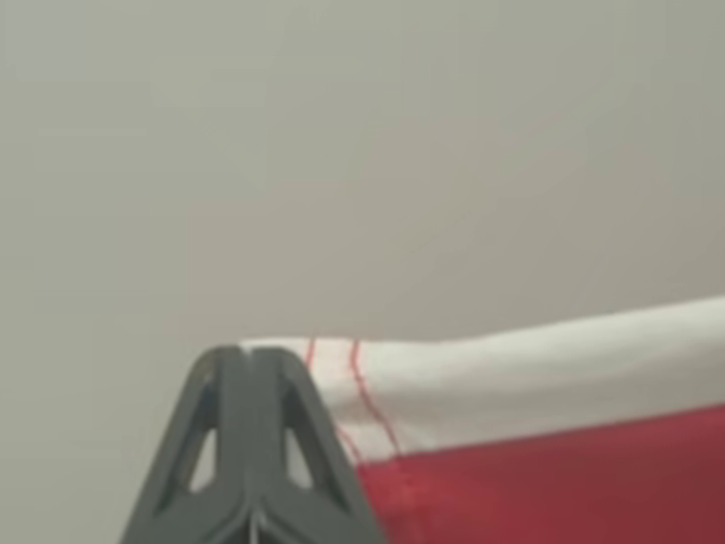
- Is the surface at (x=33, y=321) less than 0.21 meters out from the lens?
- No
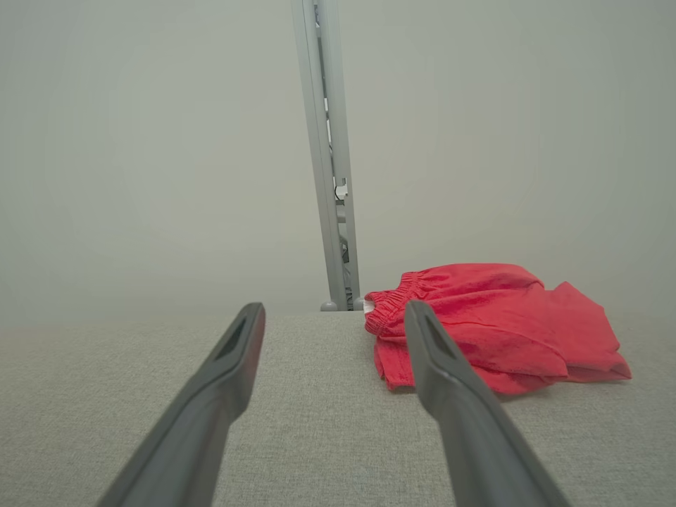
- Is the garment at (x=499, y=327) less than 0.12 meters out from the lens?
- No
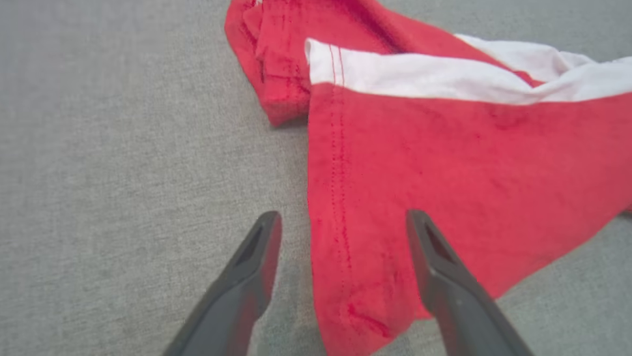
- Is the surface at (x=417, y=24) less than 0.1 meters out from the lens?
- No
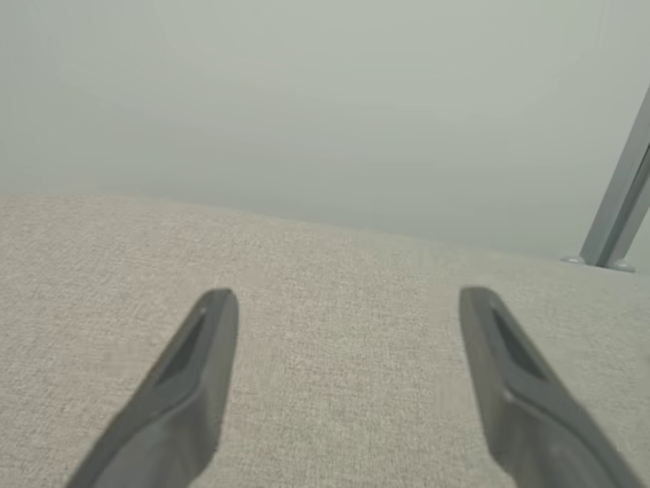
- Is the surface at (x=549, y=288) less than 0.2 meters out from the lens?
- No
